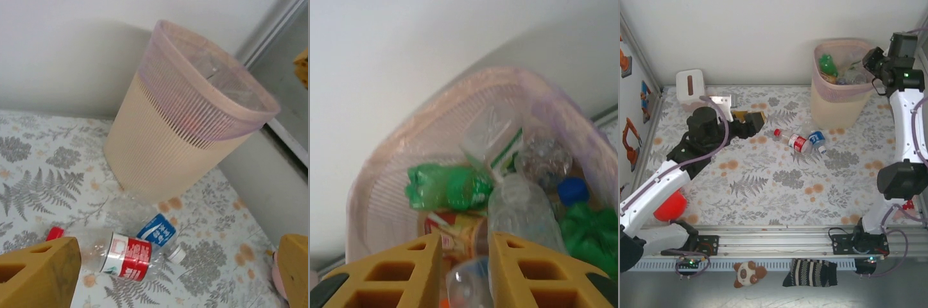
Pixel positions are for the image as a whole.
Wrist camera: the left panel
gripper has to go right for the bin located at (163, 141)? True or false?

false

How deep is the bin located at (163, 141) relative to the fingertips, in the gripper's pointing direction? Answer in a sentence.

Projected onto the approach axis, the distance from the fingertips to the bin located at (163, 141) comes to 330 millimetres.

